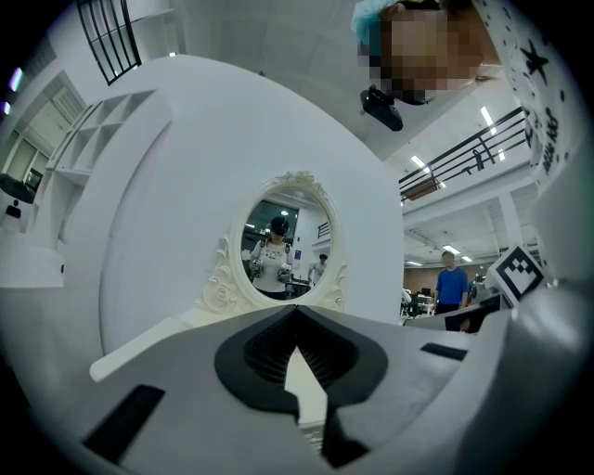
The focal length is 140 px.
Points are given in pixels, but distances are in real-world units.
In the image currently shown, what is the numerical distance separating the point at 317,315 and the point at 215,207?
68.3 cm

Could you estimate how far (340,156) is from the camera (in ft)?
2.939

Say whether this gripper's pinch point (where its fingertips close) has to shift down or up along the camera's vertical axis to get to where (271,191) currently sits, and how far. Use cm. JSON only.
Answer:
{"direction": "up", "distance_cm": 28.1}

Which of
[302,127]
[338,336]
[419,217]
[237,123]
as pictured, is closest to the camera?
[338,336]

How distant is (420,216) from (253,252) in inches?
147.46

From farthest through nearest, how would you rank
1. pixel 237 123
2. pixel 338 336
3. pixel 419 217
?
pixel 419 217 → pixel 237 123 → pixel 338 336

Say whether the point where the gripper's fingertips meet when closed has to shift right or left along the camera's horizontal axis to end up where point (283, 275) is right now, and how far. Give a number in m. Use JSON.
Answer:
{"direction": "left", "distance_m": 0.071}

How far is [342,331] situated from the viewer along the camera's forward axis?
2.59 inches

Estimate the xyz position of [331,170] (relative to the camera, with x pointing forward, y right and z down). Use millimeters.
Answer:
(835, 222, -433)

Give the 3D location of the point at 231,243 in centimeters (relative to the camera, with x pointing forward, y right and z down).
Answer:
(56.6, -27.9, 2.5)

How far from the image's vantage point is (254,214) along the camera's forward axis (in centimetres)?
64.7

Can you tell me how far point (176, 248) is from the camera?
524 mm

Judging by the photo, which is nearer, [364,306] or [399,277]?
[364,306]

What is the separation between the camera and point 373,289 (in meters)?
0.766

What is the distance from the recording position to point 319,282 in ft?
2.206

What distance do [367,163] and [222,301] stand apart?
1319 millimetres

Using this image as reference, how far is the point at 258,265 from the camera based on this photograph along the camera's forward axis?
2.002ft

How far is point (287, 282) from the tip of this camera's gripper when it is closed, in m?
0.551

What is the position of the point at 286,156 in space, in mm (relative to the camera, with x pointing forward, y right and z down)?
(758, -63, -481)

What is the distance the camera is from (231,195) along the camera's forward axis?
63.6cm

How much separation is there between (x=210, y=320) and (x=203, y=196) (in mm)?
555

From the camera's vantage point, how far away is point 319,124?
0.920 m

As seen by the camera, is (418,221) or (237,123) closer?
(237,123)

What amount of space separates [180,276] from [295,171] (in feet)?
2.577

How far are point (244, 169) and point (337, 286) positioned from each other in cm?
77.4

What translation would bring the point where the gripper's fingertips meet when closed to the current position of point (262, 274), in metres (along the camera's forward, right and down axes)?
(0.498, -0.164, 0.110)

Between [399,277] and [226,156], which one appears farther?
[399,277]
